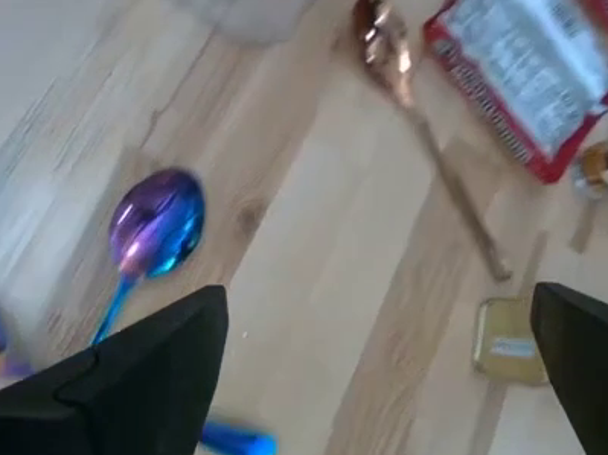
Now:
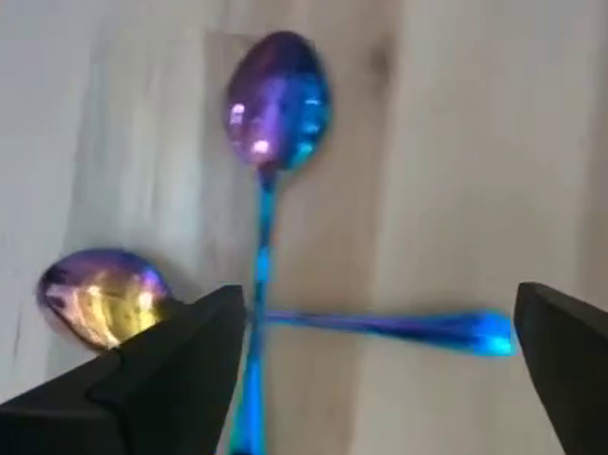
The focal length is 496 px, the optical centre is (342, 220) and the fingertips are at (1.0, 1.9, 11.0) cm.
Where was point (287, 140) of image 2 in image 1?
[158, 252]
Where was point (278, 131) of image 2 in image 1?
[153, 240]
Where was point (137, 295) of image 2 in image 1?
out of view
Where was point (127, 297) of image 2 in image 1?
out of view
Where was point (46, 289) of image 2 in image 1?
out of view
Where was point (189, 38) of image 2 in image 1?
[110, 144]
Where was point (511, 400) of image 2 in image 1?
out of view
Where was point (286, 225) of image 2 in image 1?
[131, 316]
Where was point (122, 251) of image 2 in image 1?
out of view
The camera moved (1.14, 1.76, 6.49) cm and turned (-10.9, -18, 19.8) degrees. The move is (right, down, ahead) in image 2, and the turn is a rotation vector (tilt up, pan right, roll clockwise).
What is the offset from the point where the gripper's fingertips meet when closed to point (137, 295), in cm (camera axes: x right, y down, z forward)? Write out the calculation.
In image 1: out of view, so can't triangulate
Depth ≈ 19.3 cm
Right of the camera = (x − centre x) × depth / focal length = (137 − 342) × 19.3 / 496 = -8.0 cm
Down from the camera = (y − centre y) × depth / focal length = (295 − 220) × 19.3 / 496 = 2.9 cm
From the fingertips = (right, down, depth) − fingertips = (-8.0, 2.9, 19.3) − (1.0, 1.9, 11.0) = (-9.0, 1.0, 8.3) cm
If I closed now, would that point be between the fingertips? no
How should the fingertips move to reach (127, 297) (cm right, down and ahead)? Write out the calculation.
In image 1: out of view, so can't triangulate
Depth ≈ 19.3 cm
Right of the camera = (x − centre x) × depth / focal length = (127 − 342) × 19.3 / 496 = -8.4 cm
Down from the camera = (y − centre y) × depth / focal length = (297 − 220) × 19.3 / 496 = 3.0 cm
From the fingertips = (right, down, depth) − fingertips = (-8.4, 3.0, 19.3) − (1.0, 1.9, 11.0) = (-9.4, 1.1, 8.3) cm
If I closed now, would that point be between the fingertips? no
